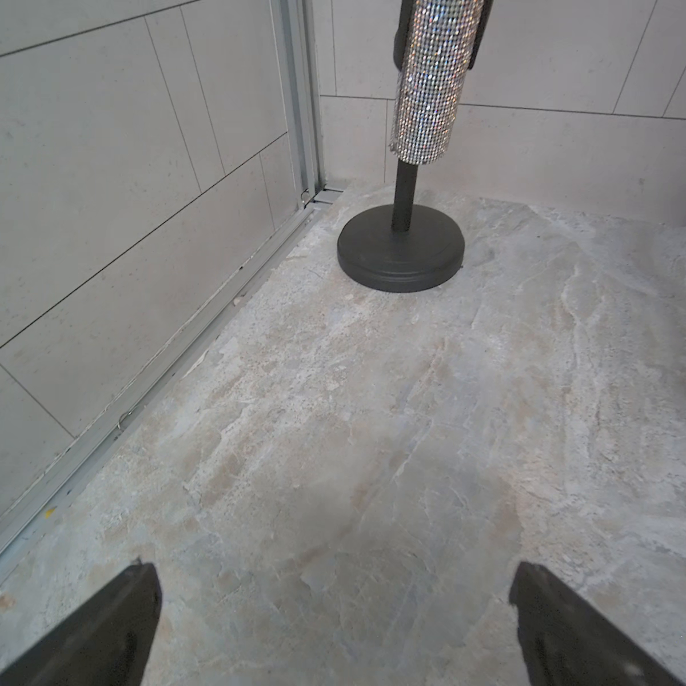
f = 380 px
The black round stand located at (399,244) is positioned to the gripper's right.
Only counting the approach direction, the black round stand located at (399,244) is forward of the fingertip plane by two hundred seventy-three millimetres.
